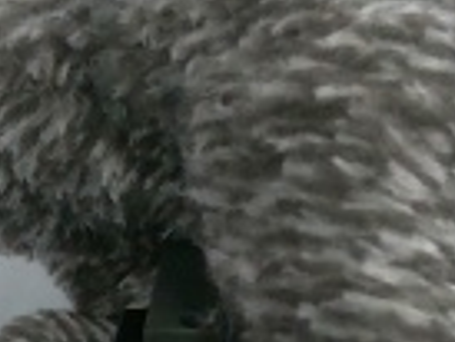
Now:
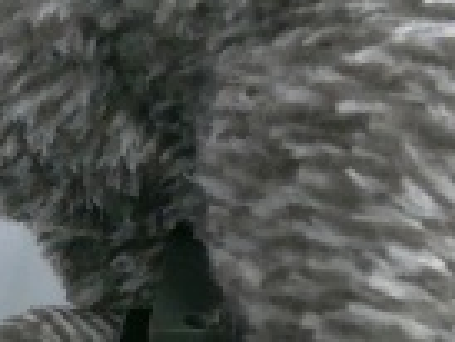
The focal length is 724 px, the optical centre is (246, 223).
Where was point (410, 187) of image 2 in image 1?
moved
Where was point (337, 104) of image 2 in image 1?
moved
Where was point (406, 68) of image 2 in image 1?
moved
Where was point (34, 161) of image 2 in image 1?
moved
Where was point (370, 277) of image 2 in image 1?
moved
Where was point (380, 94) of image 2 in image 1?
moved
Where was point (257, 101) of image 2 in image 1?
moved
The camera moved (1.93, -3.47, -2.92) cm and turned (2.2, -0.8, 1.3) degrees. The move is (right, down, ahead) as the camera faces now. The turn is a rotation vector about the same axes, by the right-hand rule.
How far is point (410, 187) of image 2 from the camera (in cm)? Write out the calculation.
Match in image 1: it moved, so can't triangulate
Estimated depth ≈ 6.7 cm
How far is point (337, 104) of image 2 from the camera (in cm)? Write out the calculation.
Match in image 1: it moved, so can't triangulate
Estimated depth ≈ 7.0 cm
